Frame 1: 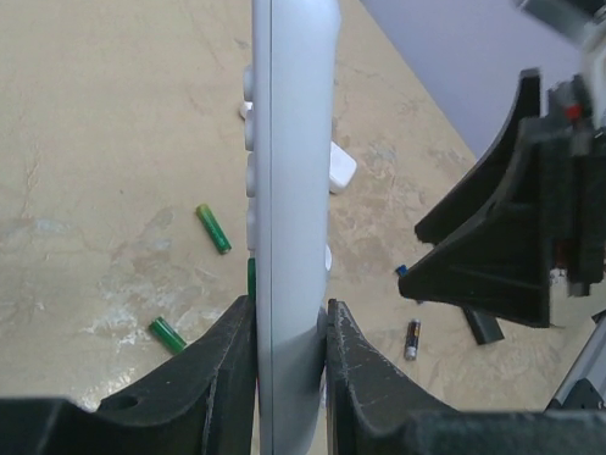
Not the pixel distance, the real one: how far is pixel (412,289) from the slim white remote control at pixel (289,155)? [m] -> Approx. 0.18 m
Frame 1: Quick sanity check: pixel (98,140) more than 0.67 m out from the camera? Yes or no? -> No
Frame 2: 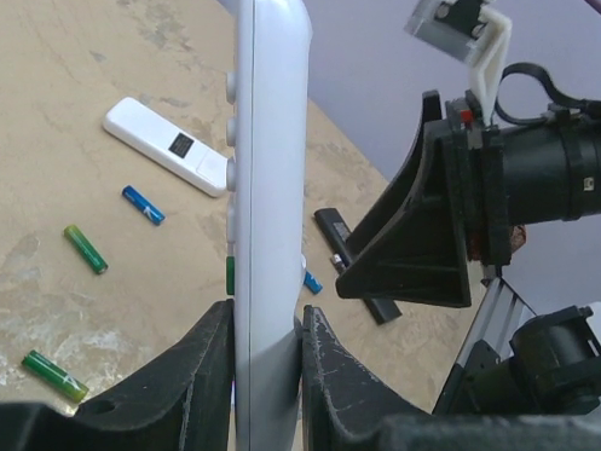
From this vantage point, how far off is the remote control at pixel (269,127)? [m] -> Approx. 0.11 m
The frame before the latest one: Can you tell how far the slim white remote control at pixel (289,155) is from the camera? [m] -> Approx. 0.10 m
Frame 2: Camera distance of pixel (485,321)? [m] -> Approx. 0.65 m
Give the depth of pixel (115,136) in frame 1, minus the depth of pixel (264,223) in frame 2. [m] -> 0.27 m
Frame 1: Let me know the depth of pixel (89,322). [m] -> Approx. 0.30 m
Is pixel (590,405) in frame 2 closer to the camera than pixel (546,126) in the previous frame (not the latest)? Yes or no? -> No
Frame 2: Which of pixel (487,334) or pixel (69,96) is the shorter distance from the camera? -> Pixel (69,96)
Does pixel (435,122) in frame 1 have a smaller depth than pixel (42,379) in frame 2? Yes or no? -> No
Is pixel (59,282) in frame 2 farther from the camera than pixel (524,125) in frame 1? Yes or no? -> Yes
